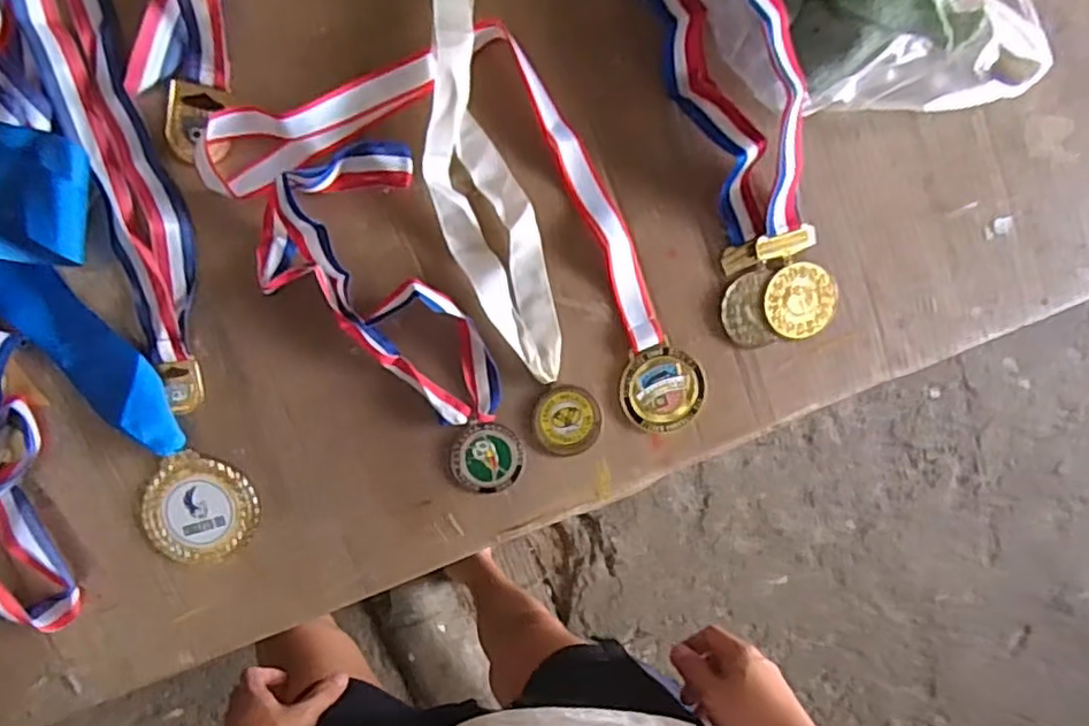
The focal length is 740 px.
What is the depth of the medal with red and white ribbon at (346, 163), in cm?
47.3
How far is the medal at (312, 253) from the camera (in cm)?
47.9
